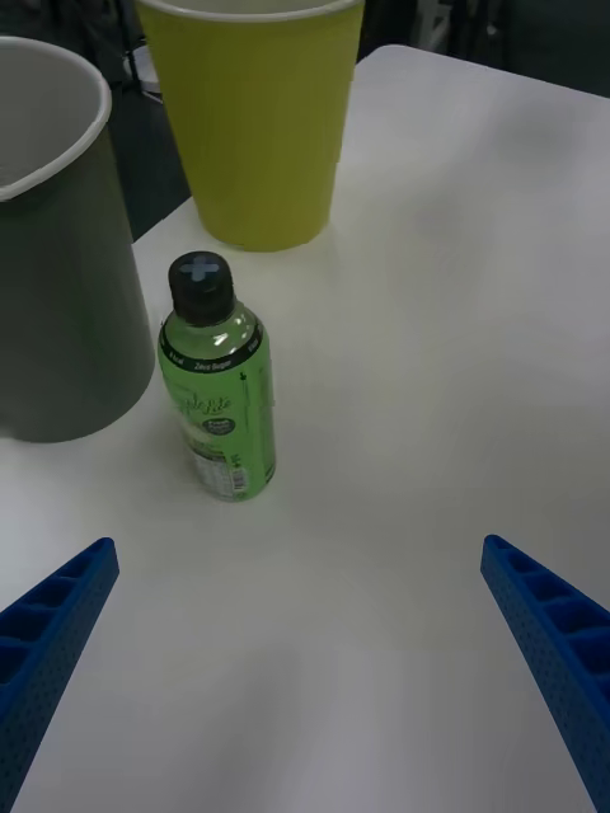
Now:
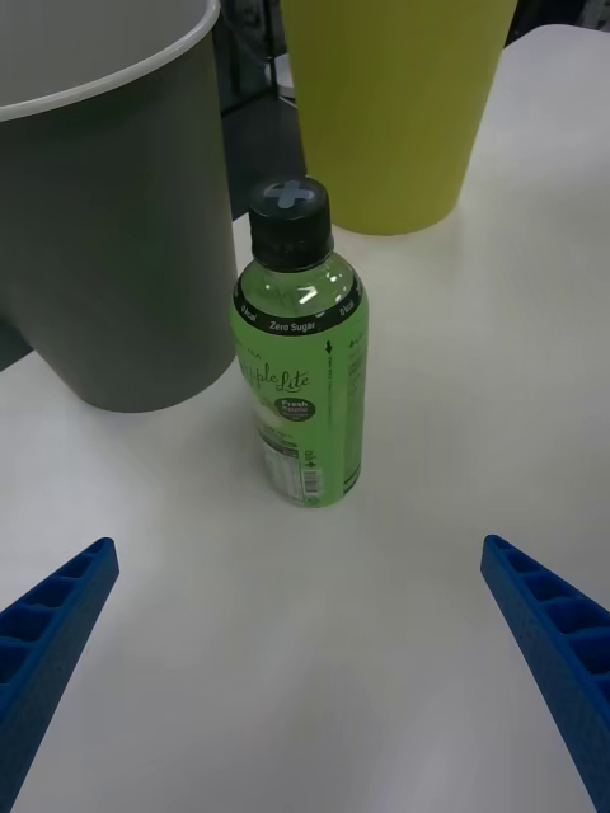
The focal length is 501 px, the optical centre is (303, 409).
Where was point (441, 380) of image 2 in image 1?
[333, 378]
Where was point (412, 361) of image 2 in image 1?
[307, 364]
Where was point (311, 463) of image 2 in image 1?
[237, 463]
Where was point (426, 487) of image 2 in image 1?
[331, 469]
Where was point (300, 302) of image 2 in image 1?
[215, 344]
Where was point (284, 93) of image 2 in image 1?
[147, 88]
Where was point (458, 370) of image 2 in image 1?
[345, 367]
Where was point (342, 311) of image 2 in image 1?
[250, 348]
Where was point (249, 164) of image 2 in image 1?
[121, 164]
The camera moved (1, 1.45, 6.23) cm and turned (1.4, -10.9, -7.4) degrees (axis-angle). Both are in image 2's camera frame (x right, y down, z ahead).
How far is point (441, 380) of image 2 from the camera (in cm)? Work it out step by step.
Same point in image 1: (333, 378)
Lens distortion: small
Corrected for the turn = (333, 378) rotated by (-1.4, 10.9, 7.4) degrees = (434, 400)
Disparity in y = 400 − 380 = 20 px
Pixels from centre = 400 − 409 = -9 px
Depth = (focal length × move down − pixels from centre × move ahead) ÷ disparity = (501 × 1.45 − (-9) × 6.23) ÷ 20 = (726.45 − (-56.07)) ÷ 20 = 782.52 ÷ 20 = 39.1 cm
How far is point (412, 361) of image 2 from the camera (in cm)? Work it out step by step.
Same point in image 1: (307, 364)
Lens distortion: small
Corrected for the turn = (307, 364) rotated by (-1.4, 10.9, 7.4) degrees = (408, 383)
Disparity in y = 383 − 361 = 22 px
Pixels from centre = 383 − 409 = -26 px
Depth = (focal length × move down − pixels from centre × move ahead) ÷ disparity = (501 × 1.45 − (-26) × 6.23) ÷ 22 = (726.45 − (-161.98)) ÷ 22 = 888.43 ÷ 22 = 40.4 cm
